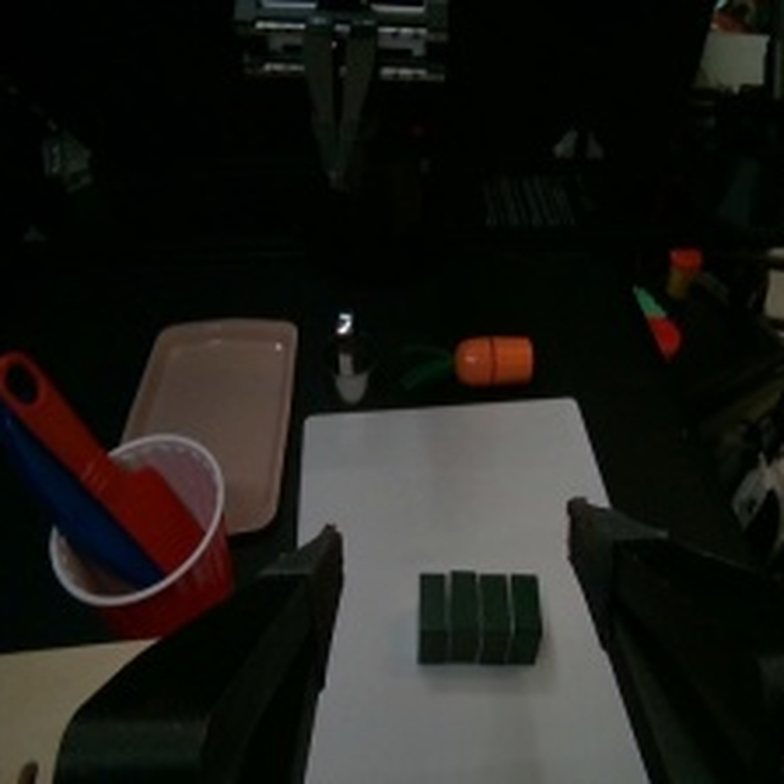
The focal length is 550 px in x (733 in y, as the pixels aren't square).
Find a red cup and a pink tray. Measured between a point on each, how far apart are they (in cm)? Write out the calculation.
Red cup: at (204, 579), depth ≈ 32.3 cm
Pink tray: at (225, 386), depth ≈ 53.6 cm
Gap across the image ≈ 12.7 cm
Depth gap = 53.6 - 32.3 = 21.3 cm
Straight-line distance = √(gap across the image² + depth gap²) = √(12.7² + 21.3²) = 24.8 cm
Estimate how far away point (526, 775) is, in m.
0.35
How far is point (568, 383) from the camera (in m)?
0.56
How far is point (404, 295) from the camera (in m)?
0.63
